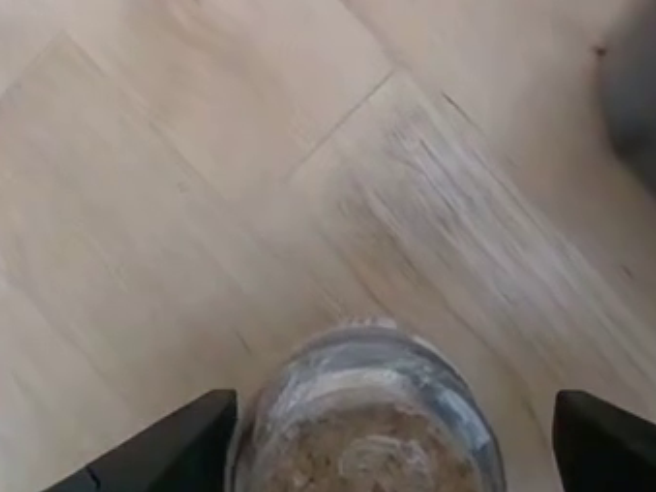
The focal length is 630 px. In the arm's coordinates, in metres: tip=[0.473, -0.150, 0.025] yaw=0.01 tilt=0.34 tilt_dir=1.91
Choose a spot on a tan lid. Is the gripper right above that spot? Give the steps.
Tan lid: at (366, 477)
Spot straight below the gripper: (396, 408)
Error right in the image ≈ -0.003 m
Error up in the image ≈ -0.005 m
Image right, in the arm's axes = (cos(yaw), sin(yaw)) = (cos(0.01), sin(0.01)) = (1.000, 0.010)
Image up, in the arm's axes = (-sin(yaw), cos(yaw)) = (-0.010, 1.000)
Move = error right × image right + error up × image up = -0.003 × (1.000, 0.010) + (-0.005) × (-0.010, 1.000) = (-0.003, -0.005) m
Goal = tip + move = (0.473, -0.150) + (-0.003, -0.005) = (0.470, -0.155) m
Length of the move = √((-0.003)² + (-0.005)²) = 0.006 m
Lined up (within 0.02 m)? 0.006 < 0.02, so yes
